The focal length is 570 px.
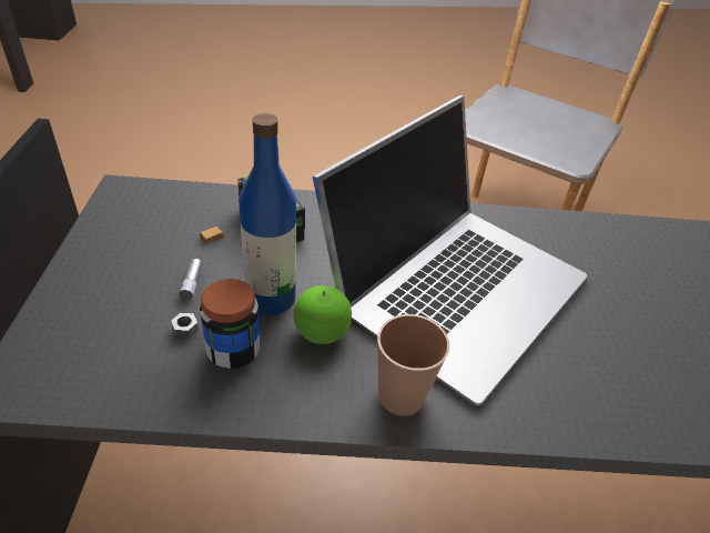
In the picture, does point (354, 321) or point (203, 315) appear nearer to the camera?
point (203, 315)

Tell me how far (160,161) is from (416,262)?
1635mm

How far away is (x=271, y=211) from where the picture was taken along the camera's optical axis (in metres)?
0.73

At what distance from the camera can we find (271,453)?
1380 mm

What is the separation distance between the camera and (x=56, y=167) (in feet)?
3.48

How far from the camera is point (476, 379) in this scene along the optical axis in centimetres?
77.9

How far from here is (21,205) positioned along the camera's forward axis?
0.95 m

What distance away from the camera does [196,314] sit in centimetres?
84.3

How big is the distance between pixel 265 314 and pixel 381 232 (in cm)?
21.4

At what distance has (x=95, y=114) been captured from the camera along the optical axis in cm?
249.6

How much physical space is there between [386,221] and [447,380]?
25.7 cm

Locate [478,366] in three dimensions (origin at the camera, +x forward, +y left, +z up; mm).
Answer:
(795, -173, -140)

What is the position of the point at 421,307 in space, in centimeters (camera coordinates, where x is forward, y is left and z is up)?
(87.1, -10.1, -6.2)

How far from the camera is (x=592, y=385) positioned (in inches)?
31.55

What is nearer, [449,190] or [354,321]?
[354,321]

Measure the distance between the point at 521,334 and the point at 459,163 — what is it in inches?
12.69

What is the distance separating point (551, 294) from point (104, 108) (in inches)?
90.30

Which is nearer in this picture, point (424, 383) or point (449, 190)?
point (424, 383)

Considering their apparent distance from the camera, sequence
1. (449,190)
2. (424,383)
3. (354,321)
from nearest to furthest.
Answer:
(424,383)
(354,321)
(449,190)

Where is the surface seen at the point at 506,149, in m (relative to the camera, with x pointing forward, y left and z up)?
(1.633, -0.434, 0.335)

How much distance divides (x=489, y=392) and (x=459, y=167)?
412 mm

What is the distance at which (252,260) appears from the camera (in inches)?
30.95

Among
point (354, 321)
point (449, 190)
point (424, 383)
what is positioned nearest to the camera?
point (424, 383)
